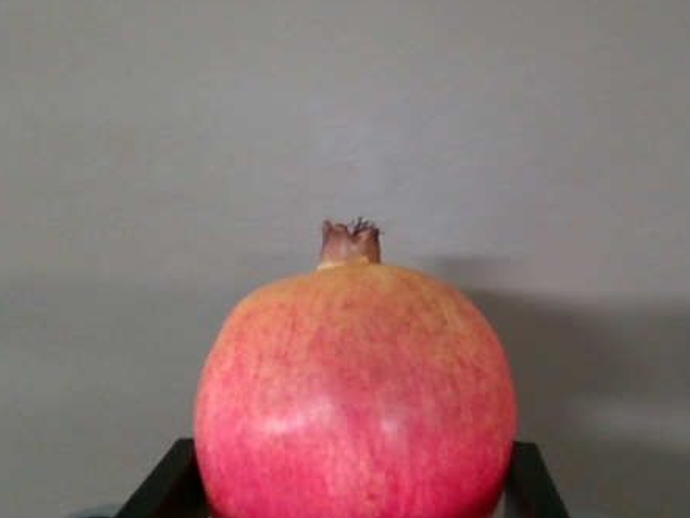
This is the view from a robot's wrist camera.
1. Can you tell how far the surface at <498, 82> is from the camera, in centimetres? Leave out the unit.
21.5
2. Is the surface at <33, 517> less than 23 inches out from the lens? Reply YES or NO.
YES.
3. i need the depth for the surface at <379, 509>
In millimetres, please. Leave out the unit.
114
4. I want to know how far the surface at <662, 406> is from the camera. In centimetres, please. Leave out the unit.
19.8
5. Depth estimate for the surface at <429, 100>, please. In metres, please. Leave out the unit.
0.224
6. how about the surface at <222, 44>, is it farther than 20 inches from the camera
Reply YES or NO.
NO.
